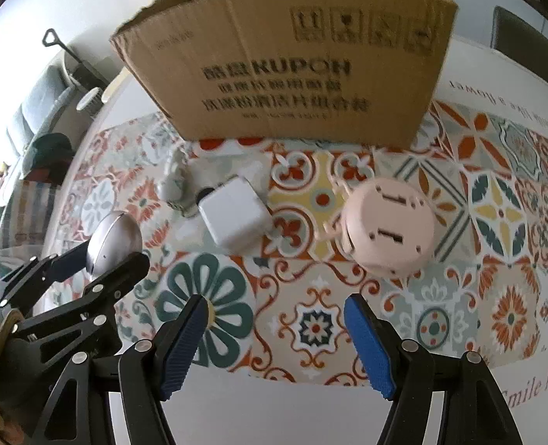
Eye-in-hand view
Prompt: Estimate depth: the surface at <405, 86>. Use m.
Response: 0.123

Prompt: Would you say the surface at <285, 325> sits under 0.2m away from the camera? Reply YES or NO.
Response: YES

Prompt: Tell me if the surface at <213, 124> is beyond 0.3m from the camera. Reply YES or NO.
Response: NO

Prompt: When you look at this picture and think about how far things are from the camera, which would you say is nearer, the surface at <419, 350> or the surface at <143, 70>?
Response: surface at <419, 350>

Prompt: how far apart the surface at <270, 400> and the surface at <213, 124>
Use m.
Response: 0.238

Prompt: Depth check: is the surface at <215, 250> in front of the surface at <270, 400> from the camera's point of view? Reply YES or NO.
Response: NO

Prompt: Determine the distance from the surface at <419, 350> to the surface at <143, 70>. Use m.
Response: 0.238

